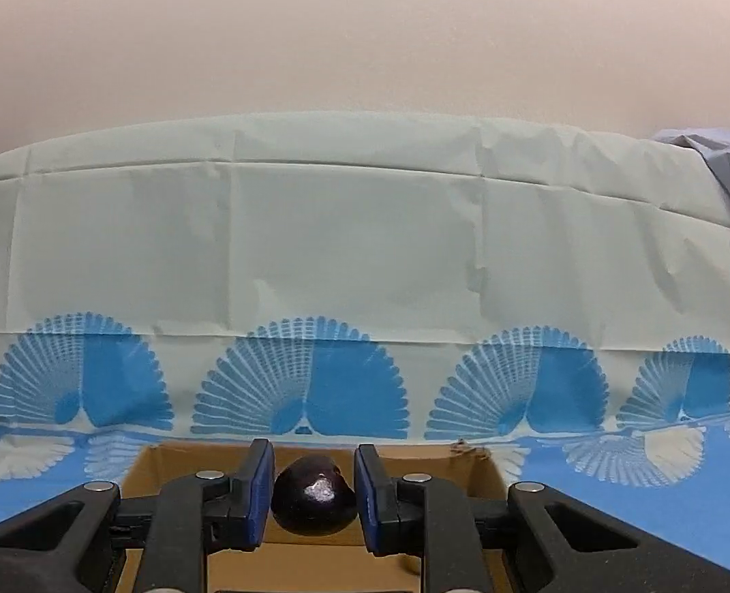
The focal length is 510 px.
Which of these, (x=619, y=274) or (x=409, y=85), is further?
(x=409, y=85)

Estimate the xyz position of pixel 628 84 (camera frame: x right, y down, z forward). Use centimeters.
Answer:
(49.6, -39.9, 80.1)

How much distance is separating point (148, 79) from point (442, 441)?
27.91 inches

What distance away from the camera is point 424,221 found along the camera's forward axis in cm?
64.5

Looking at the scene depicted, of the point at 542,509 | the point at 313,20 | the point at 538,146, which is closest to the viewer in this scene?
the point at 542,509

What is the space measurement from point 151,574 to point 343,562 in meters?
0.386

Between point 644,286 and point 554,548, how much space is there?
28.59 inches

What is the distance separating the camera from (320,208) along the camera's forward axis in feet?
2.061

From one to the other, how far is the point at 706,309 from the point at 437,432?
489mm

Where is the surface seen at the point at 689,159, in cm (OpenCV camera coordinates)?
(55.0, -23.8, 71.1)

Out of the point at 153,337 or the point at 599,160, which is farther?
the point at 599,160

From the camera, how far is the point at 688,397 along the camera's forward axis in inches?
27.51

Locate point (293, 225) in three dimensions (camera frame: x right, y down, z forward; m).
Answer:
(-0.088, -0.089, 0.624)

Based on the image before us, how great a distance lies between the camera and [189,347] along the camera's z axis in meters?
0.605

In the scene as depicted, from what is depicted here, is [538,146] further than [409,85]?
No

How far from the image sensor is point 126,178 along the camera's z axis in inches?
23.56

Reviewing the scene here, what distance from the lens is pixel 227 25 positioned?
719mm

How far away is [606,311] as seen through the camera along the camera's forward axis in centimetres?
67.0

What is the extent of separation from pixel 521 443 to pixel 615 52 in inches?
28.16

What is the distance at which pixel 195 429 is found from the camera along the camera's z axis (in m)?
0.608

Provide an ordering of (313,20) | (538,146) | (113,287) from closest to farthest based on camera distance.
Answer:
(113,287)
(538,146)
(313,20)

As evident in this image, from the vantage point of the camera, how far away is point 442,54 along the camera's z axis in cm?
76.3

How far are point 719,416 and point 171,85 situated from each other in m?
1.040
